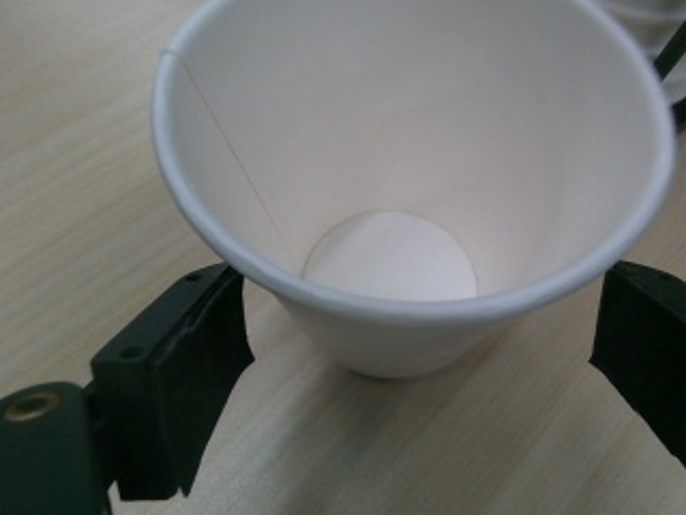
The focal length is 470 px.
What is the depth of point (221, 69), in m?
0.089
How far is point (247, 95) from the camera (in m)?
0.089
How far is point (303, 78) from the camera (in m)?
0.096
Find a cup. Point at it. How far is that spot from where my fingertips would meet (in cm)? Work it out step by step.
Where the fingertips would meet: at (415, 288), depth ≈ 11.4 cm
Cup: at (404, 138), depth ≈ 12.4 cm
Ahead = object depth - fingertip depth = 12.4 - 11.4 = 1.0 cm
Right of the fingertips ≈ -0.2 cm
Down from the fingertips ≈ -3.9 cm
Straight-line distance = sqrt(ahead^2 + right^2 + down^2) = sqrt(1.0^2 + (-0.2)^2 + (-3.9)^2) = 4.0 cm
